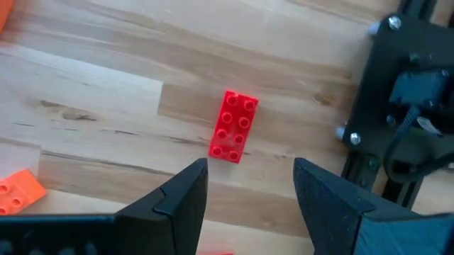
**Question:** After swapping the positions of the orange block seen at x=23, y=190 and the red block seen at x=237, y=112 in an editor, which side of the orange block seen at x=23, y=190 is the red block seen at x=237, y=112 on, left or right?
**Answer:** left

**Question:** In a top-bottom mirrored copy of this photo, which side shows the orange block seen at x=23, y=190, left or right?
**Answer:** left

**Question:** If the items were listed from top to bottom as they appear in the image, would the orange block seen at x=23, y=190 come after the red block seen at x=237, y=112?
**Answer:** yes

